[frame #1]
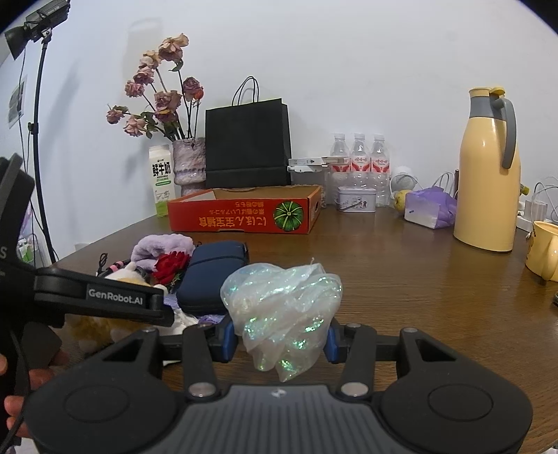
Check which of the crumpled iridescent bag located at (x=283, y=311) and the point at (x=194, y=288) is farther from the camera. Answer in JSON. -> {"value": "point at (x=194, y=288)"}
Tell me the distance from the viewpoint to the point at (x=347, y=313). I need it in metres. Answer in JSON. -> {"value_m": 0.242}
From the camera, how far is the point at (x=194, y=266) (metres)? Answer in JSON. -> {"value_m": 0.264}
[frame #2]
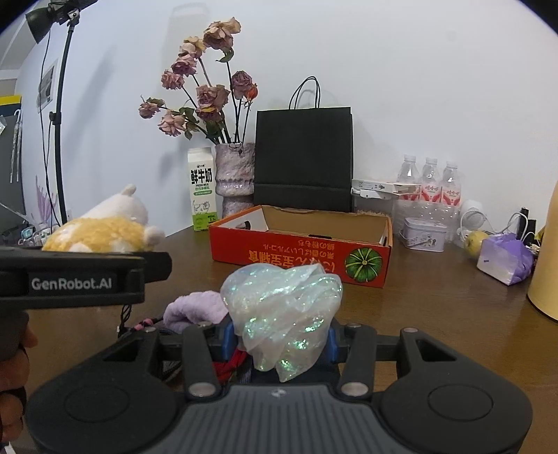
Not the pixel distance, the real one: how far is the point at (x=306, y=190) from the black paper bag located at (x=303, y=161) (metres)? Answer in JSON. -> {"value_m": 0.074}
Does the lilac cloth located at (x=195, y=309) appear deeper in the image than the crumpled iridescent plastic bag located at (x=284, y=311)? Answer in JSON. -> {"value": true}
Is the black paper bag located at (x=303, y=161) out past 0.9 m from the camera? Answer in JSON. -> {"value": false}
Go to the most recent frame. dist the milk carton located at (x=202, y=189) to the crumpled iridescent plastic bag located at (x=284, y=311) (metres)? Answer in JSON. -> {"value_m": 0.636}
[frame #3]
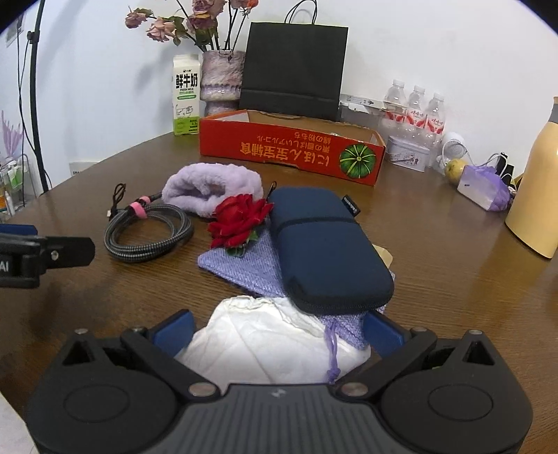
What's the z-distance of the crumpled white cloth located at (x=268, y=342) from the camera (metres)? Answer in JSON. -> {"value_m": 0.118}
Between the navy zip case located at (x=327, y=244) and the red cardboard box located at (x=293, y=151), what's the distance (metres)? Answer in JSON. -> {"value_m": 0.282}
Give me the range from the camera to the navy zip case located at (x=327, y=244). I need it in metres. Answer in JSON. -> {"value_m": 0.166}
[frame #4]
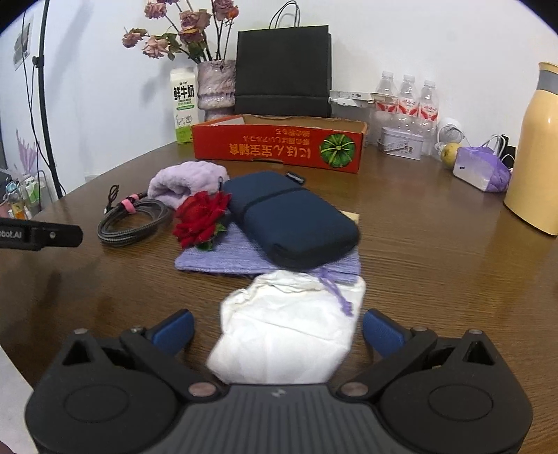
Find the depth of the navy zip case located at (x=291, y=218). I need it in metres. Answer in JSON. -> {"value_m": 0.183}
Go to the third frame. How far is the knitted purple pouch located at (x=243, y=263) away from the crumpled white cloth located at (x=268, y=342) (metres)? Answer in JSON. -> {"value_m": 0.091}
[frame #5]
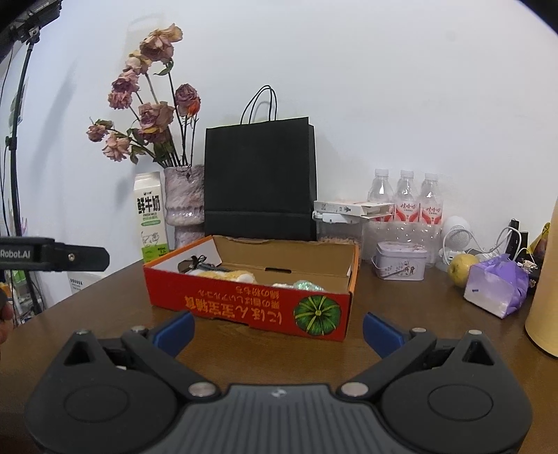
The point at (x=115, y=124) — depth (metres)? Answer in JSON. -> {"value_m": 0.711}
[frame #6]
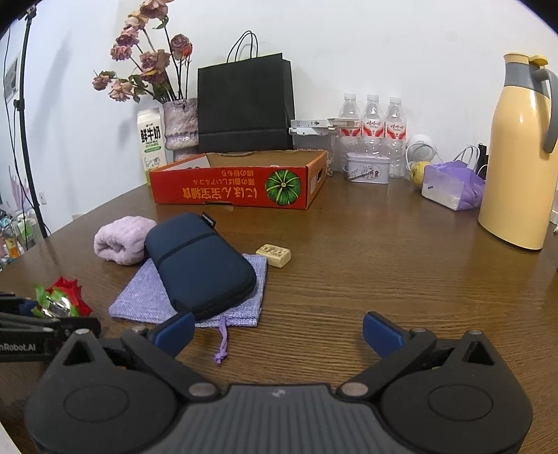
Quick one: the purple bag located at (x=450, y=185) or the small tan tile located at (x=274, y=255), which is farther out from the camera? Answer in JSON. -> {"value": "purple bag"}
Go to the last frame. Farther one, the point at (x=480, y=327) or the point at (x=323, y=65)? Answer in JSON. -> {"value": "point at (x=323, y=65)"}
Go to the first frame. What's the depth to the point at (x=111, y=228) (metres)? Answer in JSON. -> {"value_m": 1.040}
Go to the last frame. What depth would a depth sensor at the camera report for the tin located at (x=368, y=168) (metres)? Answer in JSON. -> {"value_m": 0.553}
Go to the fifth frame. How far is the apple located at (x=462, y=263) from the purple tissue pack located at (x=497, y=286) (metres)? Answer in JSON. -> {"value_m": 0.101}
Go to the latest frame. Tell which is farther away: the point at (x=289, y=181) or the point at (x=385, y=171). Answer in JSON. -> {"value": "point at (x=385, y=171)"}
